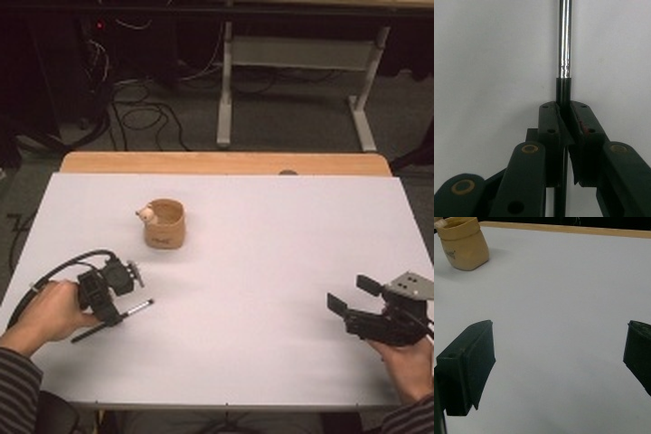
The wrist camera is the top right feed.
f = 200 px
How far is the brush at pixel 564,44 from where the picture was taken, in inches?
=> Roughly 3.8 in from the viewpoint.
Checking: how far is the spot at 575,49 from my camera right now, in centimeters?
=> 9.8 cm or so.
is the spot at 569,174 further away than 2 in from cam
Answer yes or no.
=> Yes
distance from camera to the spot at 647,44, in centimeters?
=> Its depth is about 9.8 cm.
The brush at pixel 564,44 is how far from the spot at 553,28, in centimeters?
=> I get 0.9 cm.
